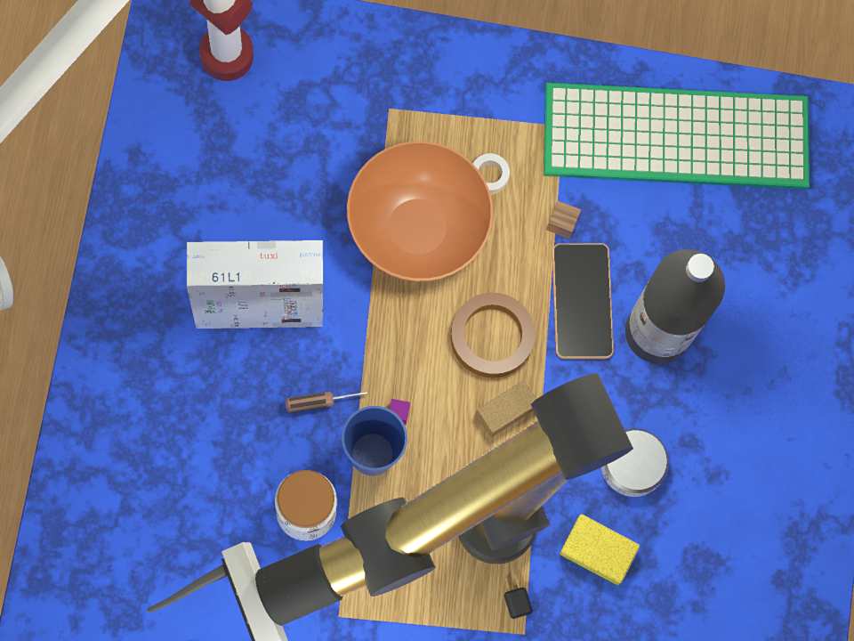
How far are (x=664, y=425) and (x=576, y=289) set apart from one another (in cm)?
21.3

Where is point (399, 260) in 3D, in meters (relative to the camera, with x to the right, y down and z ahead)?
(-0.036, -0.079, 2.689)

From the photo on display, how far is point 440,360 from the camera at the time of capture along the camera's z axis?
2.668m

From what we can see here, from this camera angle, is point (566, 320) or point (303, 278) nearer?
point (303, 278)

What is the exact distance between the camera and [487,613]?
258.7 centimetres

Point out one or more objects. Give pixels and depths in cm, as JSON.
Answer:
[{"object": "cup", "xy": [374, 439], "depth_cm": 263.2}]

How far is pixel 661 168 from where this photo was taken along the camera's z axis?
2.733m

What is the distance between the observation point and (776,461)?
8.723 ft

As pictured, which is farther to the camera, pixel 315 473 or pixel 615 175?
pixel 615 175

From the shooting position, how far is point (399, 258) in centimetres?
269.1

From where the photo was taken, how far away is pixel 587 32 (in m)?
3.652

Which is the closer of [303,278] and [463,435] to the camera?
[303,278]

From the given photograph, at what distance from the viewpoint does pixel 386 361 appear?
2664mm

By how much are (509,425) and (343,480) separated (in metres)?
0.225

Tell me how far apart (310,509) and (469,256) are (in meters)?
0.399

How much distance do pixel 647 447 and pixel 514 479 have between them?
51.9 centimetres

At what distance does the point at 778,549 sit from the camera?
2630mm

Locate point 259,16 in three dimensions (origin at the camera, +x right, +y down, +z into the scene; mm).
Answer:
(-228, -413, 2778)
